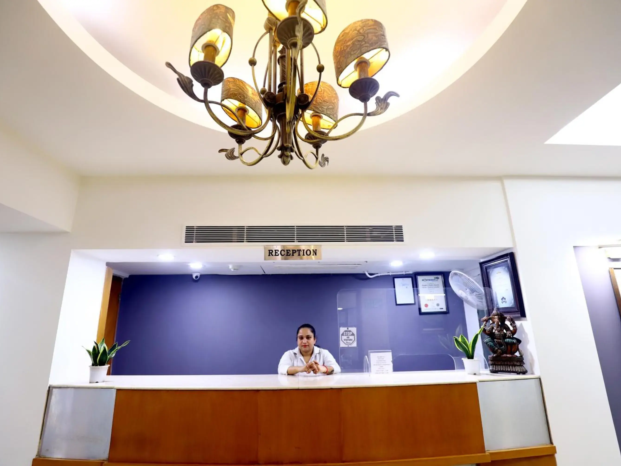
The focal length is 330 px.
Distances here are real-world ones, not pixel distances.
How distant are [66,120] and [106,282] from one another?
5.45 ft

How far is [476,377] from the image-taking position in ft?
8.28

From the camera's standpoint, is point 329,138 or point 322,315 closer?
point 329,138

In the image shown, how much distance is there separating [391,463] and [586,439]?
146cm

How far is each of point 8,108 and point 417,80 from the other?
2.41m

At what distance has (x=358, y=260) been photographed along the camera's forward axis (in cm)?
381

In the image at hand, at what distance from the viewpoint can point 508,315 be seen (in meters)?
2.77

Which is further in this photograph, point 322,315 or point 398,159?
point 322,315

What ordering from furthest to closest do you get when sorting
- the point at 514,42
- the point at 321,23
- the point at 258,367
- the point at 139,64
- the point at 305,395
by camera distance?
1. the point at 258,367
2. the point at 305,395
3. the point at 139,64
4. the point at 514,42
5. the point at 321,23

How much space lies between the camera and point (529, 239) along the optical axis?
8.95ft

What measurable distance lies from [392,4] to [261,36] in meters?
0.85

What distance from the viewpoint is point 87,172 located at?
8.58ft

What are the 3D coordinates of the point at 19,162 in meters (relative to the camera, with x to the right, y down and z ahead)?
(-1.91, -0.46, 2.10)

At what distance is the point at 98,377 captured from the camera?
7.86 ft

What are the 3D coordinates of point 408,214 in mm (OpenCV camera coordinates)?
(811, -154, 2766)

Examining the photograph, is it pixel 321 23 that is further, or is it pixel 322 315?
pixel 322 315

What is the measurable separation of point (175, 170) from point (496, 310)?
2884 mm

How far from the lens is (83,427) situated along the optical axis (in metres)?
2.19

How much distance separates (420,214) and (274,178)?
125 cm

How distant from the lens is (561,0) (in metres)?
1.36

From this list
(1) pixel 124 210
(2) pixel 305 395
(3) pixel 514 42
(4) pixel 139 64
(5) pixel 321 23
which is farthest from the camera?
(1) pixel 124 210

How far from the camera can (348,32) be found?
1.11m

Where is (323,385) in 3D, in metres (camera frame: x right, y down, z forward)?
(0.09, 1.04, 2.26)
